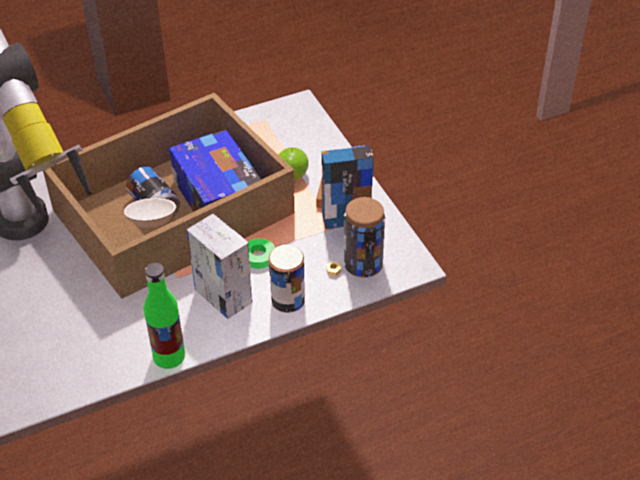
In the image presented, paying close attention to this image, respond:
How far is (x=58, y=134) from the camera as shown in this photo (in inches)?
145.27

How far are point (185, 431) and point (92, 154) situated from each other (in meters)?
0.934

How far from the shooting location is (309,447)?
2.815 meters

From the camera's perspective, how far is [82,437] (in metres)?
2.842

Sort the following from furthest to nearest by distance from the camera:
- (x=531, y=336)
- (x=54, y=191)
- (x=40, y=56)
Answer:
1. (x=40, y=56)
2. (x=531, y=336)
3. (x=54, y=191)

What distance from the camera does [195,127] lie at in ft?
7.674

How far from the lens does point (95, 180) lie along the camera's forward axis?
225.9 centimetres

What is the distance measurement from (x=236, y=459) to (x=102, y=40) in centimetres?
149.2

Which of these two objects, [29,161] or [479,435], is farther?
[479,435]

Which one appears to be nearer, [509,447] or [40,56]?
[509,447]

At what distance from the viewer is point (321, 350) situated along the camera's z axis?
3036mm

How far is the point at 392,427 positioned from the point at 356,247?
939 mm

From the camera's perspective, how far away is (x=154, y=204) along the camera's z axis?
85.38 inches

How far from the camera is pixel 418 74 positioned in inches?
153.75

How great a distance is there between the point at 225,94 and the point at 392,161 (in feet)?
2.200

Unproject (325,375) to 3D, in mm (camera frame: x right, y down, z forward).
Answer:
(15, 368, 2976)

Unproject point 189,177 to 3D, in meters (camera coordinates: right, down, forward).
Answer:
(-0.260, -0.124, 2.179)

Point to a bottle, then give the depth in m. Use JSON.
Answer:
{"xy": [163, 320], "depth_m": 1.871}
